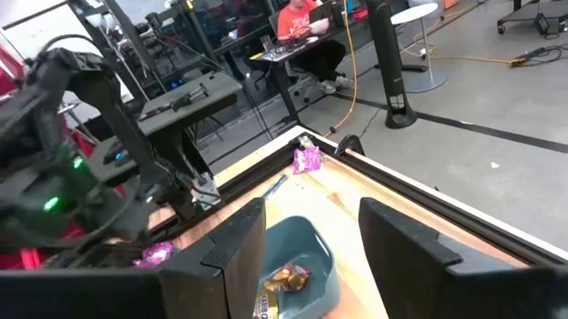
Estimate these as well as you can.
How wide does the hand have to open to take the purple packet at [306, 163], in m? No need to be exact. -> 0.07 m
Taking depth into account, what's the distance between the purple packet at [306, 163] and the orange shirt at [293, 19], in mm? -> 2646 mm
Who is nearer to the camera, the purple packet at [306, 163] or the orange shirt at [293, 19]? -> the purple packet
